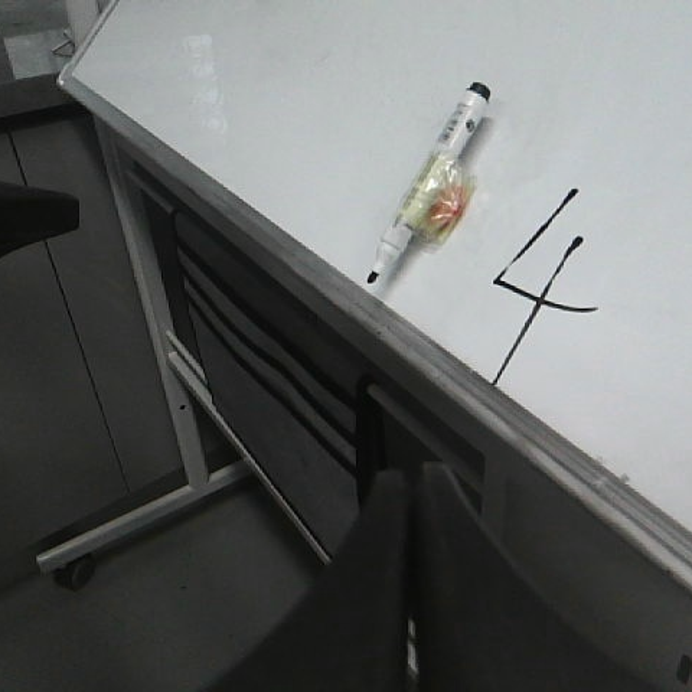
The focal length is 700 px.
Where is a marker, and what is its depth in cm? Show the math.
Location: (463, 121)
Edges: (373, 281), (484, 86)
Size in the image = √((484 - 373)² + (281 - 86)²) = 224 px
Real size ≈ 12.6 cm
Distance from the camera = focal length × real size / size in the image = 700 × 12.6 / 224 = 39.4 cm
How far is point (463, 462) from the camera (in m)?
0.46
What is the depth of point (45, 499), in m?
1.21
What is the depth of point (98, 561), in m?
1.34
